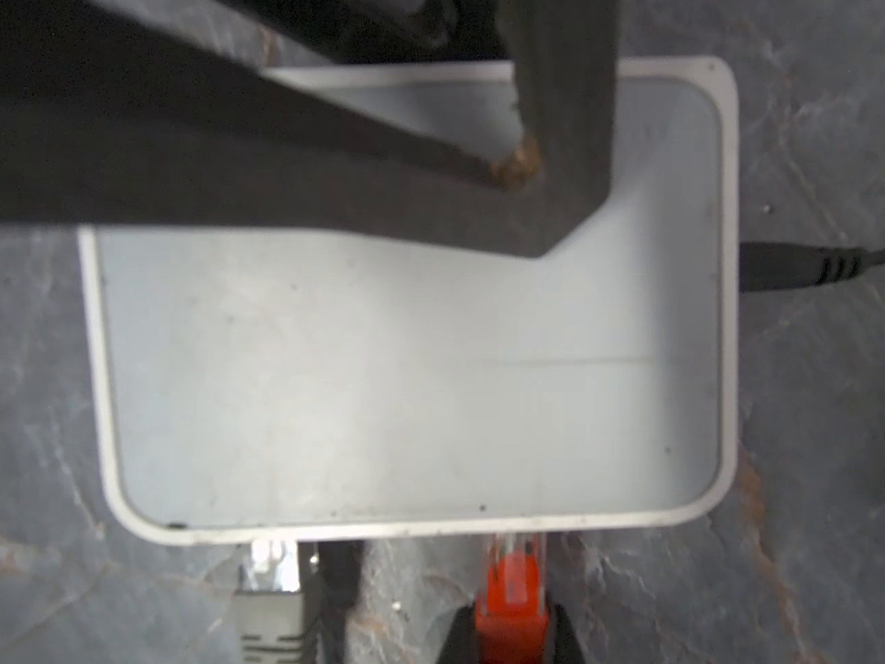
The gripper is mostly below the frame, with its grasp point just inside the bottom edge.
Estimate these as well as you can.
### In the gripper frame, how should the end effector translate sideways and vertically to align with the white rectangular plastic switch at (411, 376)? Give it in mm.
14 left, then 52 up

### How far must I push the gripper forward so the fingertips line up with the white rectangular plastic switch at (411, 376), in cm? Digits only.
0.7

